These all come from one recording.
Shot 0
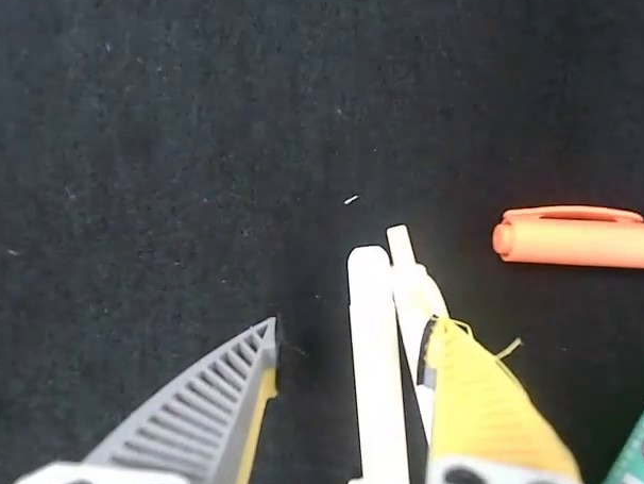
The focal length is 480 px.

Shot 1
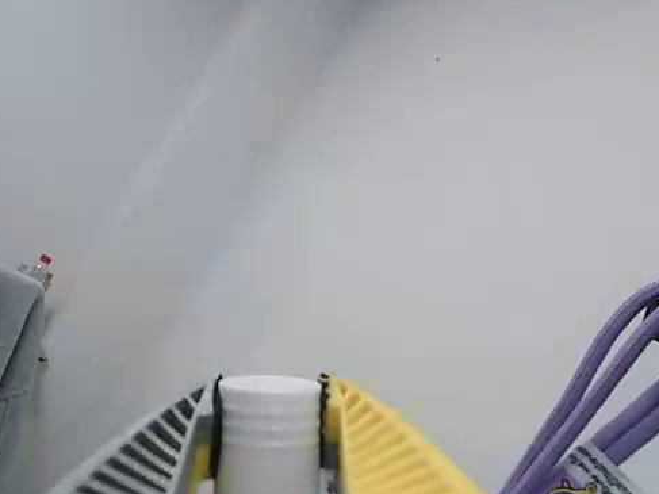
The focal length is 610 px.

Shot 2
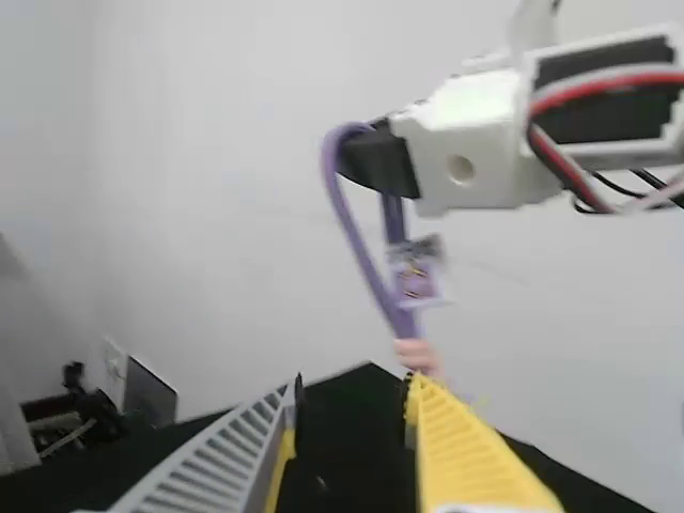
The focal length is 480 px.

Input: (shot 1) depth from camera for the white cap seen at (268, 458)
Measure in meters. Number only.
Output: 0.137
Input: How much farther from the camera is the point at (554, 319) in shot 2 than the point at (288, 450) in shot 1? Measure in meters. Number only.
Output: 0.565
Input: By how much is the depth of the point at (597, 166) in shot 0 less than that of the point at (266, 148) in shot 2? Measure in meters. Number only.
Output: 0.920
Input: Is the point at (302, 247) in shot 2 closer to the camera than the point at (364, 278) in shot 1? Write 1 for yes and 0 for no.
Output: 1
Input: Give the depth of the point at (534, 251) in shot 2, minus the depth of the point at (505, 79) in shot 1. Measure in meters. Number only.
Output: -0.547
